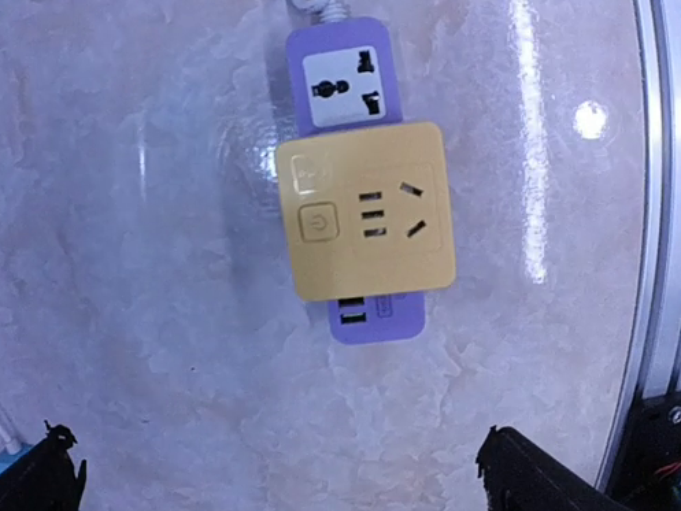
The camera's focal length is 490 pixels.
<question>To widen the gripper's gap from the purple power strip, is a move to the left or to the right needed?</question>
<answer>left</answer>
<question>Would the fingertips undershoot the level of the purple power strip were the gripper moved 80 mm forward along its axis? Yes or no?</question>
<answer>yes</answer>
